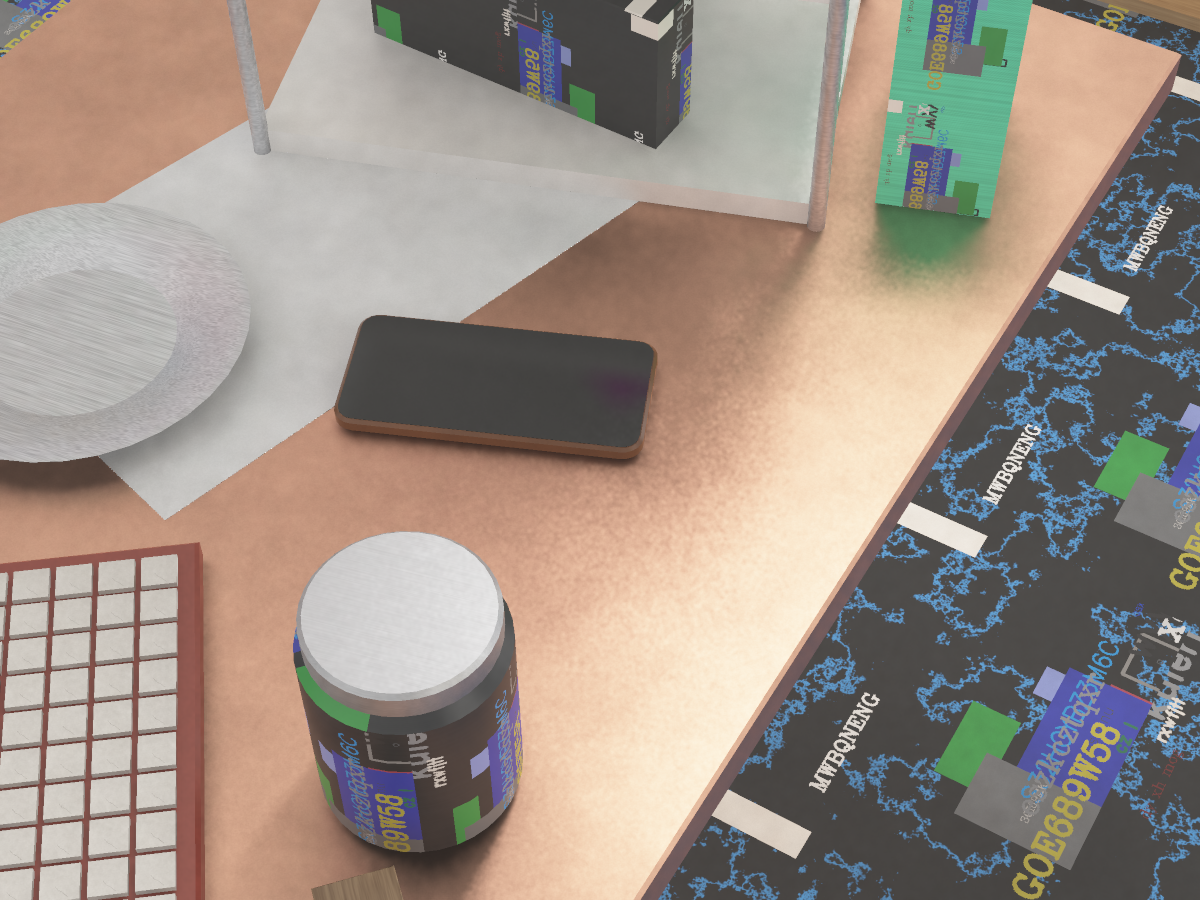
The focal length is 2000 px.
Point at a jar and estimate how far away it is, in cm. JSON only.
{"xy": [410, 690], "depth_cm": 74.0}
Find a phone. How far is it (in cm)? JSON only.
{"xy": [498, 386], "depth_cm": 98.2}
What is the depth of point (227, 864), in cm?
82.4
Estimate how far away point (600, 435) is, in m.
0.961
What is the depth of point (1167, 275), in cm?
205.4
